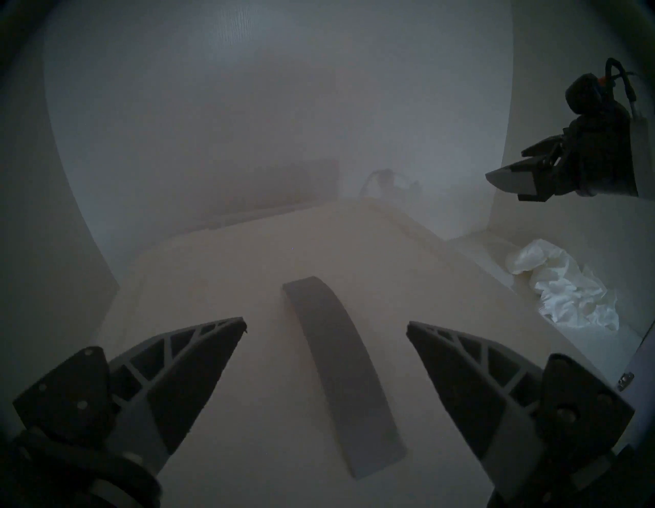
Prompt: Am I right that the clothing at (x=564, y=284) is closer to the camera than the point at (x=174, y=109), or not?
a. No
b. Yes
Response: a. No

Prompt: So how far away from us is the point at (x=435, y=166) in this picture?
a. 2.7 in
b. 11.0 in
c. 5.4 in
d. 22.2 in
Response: d. 22.2 in

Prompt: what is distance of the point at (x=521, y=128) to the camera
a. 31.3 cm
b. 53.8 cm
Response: b. 53.8 cm

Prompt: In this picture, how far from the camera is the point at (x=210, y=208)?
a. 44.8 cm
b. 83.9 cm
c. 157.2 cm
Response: a. 44.8 cm

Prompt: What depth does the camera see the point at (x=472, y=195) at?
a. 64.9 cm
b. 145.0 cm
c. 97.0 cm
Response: a. 64.9 cm

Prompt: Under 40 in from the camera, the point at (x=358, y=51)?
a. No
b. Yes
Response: b. Yes

